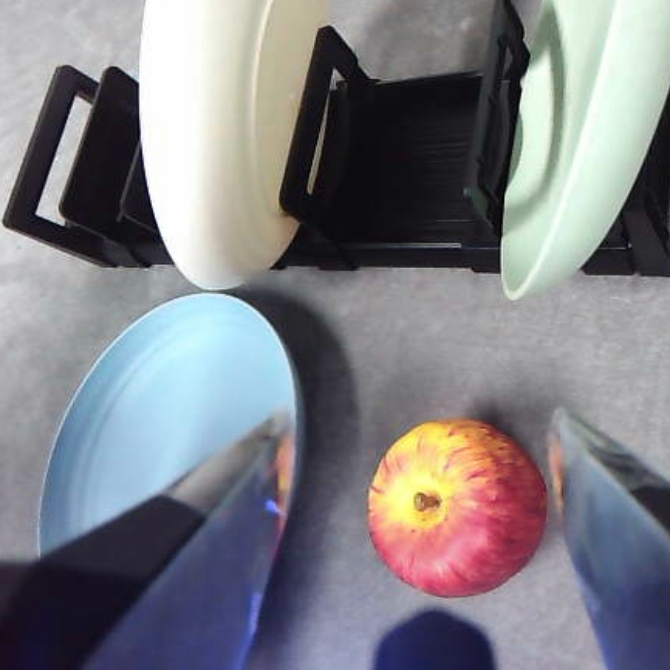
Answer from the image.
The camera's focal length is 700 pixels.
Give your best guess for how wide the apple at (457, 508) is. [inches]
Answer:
Around 2.9 inches.
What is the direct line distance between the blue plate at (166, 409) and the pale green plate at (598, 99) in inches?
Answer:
Around 13.7 inches.
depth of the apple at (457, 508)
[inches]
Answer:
Around 10.5 inches.
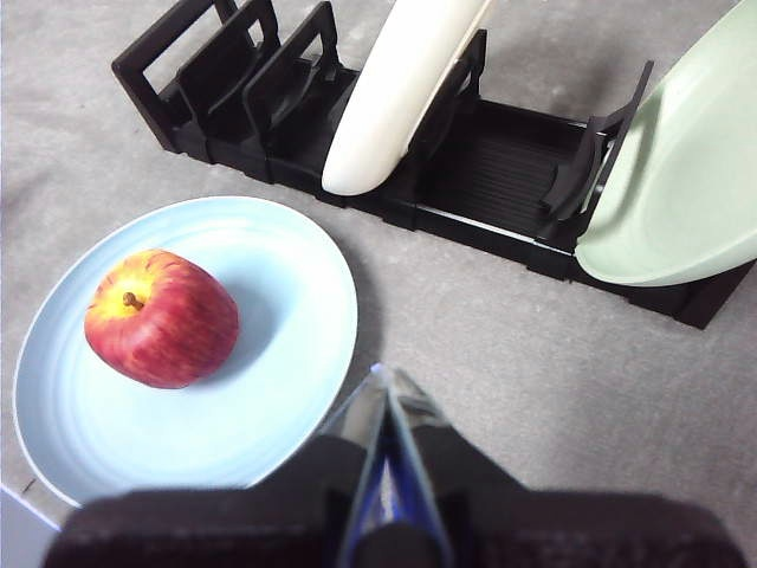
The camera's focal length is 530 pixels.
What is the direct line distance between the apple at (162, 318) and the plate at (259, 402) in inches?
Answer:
Around 2.9 inches.
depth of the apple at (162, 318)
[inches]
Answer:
Around 10.3 inches.
